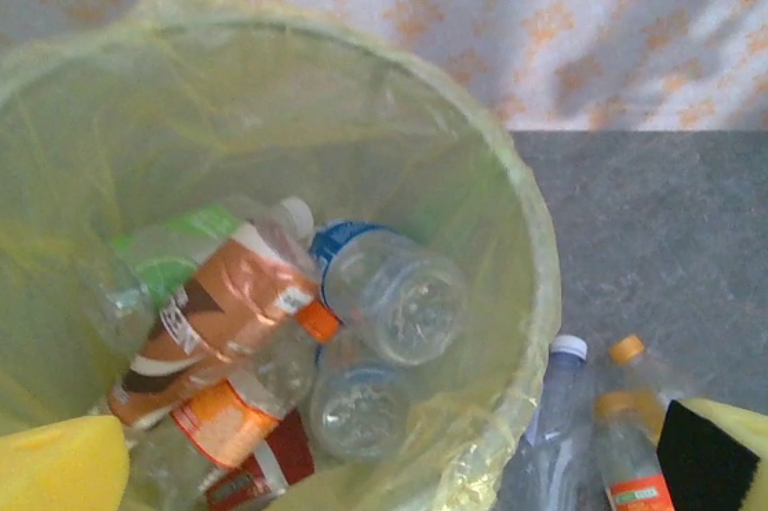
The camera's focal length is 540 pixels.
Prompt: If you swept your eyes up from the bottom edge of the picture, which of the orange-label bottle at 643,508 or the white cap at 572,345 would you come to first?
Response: the orange-label bottle

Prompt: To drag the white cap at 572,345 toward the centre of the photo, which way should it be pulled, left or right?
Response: left

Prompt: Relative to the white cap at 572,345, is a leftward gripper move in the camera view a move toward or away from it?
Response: away from

